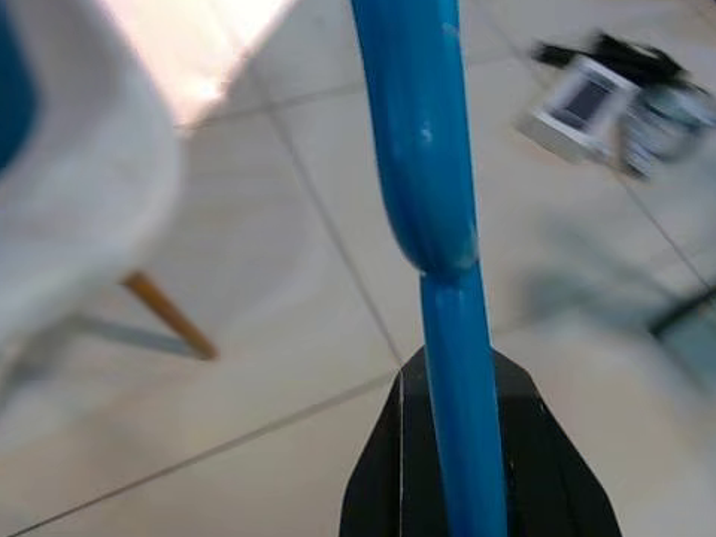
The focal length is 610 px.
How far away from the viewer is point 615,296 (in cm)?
95.6

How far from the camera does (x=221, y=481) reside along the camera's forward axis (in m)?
0.797

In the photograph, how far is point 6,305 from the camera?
48.5 centimetres

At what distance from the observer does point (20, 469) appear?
0.781 m

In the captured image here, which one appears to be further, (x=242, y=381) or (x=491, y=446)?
(x=242, y=381)

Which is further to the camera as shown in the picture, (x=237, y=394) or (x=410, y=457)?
(x=237, y=394)

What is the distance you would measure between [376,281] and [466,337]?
34.16 inches

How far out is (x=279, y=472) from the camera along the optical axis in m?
0.805

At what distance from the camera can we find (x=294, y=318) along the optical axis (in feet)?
2.918

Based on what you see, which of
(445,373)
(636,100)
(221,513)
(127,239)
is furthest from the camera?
(636,100)

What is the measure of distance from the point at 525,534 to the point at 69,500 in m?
0.842

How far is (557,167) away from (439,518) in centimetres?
108.7

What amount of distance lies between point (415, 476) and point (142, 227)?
50.2cm

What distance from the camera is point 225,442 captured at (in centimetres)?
81.4

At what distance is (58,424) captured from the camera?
2.647 feet

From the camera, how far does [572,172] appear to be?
3.516 ft

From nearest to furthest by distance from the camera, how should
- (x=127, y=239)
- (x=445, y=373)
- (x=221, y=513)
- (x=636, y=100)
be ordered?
(x=445, y=373), (x=127, y=239), (x=221, y=513), (x=636, y=100)

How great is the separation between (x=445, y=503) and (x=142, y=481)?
815mm

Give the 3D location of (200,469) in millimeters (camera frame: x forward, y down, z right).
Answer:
(800, 259, -203)

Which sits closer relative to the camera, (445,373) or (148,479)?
(445,373)

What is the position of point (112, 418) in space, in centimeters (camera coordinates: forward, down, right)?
(81.6, 19.7, -32.2)

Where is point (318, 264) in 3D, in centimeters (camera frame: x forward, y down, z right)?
(93.1, -0.6, -6.0)

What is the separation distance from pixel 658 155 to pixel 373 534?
3.956 ft
